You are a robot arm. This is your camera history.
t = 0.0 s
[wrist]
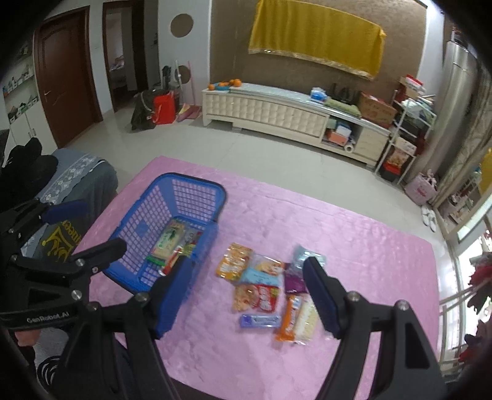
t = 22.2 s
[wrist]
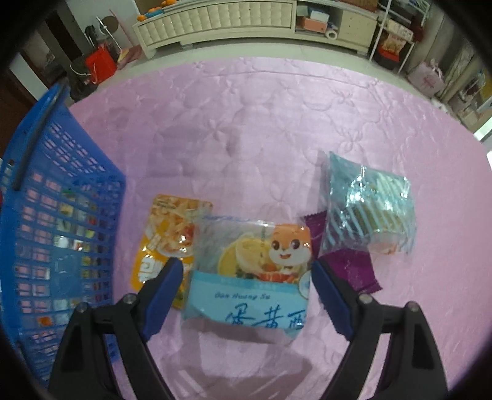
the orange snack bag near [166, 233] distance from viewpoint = 14.5 centimeters
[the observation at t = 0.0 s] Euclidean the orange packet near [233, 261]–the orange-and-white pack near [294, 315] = 17.7 centimeters
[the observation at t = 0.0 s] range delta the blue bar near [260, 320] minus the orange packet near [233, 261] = -9.2 centimeters
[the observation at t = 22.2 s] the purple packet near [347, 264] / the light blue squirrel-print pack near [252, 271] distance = 7.7 centimeters
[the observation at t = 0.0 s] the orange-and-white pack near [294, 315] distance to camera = 32.1 centimeters
